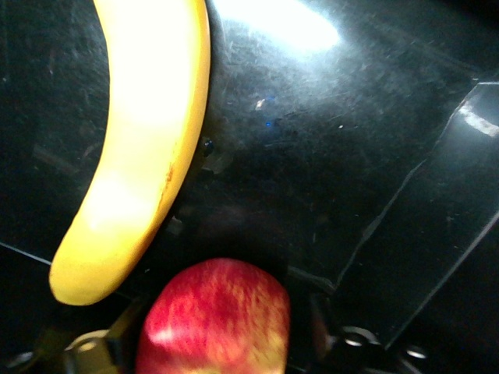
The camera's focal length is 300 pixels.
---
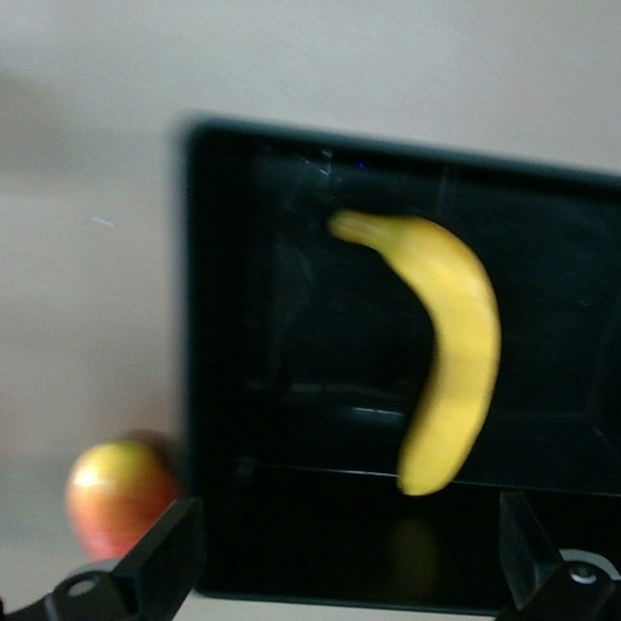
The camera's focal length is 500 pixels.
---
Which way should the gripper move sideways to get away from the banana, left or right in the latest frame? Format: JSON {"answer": "left"}
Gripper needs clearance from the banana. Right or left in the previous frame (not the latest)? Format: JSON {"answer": "right"}
